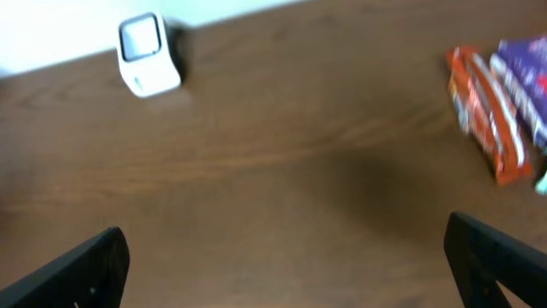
**What's the forward offset of the packet @ (485, 108) from the fingertips along the tool axis (centimeters)?**
27.2 cm

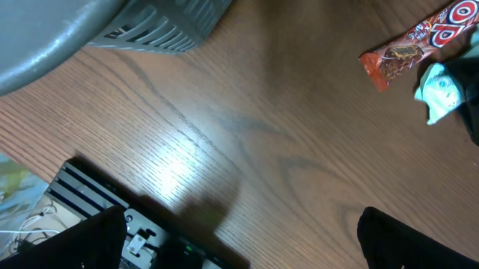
**What's the forward offset of the red-brown wrapper from the fingertips along the tool axis (centimeters)?**
24.4 cm

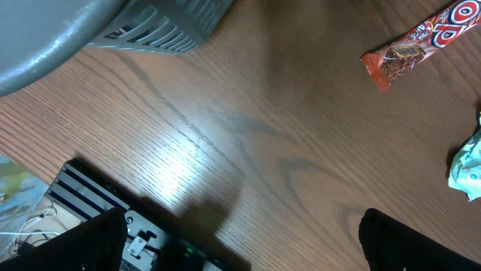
**What's the forward offset of the red-brown wrapper from the fingertips along the tool axis (centimeters)?**
24.5 cm

